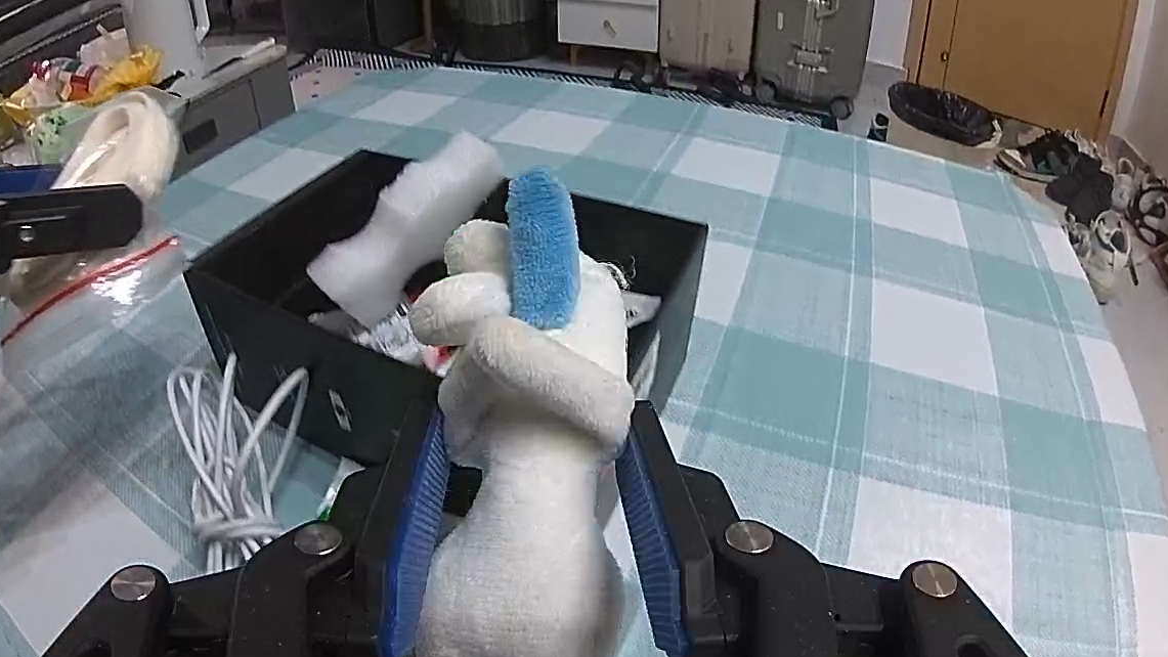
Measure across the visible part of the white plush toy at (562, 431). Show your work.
Real size: about 3.3 cm
Opposite edges: (445, 433), (626, 430)
Apparent size = sqrt((626 - 445)^2 + (433 - 430)^2) = 181 px
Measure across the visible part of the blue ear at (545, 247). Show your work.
Real size: about 1.3 cm
Opposite edges: (510, 250), (577, 246)
Apparent size = sqrt((577 - 510)^2 + (250 - 246)^2) = 67 px
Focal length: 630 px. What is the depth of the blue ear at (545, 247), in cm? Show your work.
Depth = focal length * real size / apparent size = 630 * 1.3 / 67 = 12.2 cm
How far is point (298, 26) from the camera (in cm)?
239.3
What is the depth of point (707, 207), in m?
0.403
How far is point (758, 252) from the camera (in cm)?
35.9
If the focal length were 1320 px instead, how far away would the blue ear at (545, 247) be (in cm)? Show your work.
Depth = focal length * real size / apparent size = 1320 * 1.3 / 67 = 25.6 cm
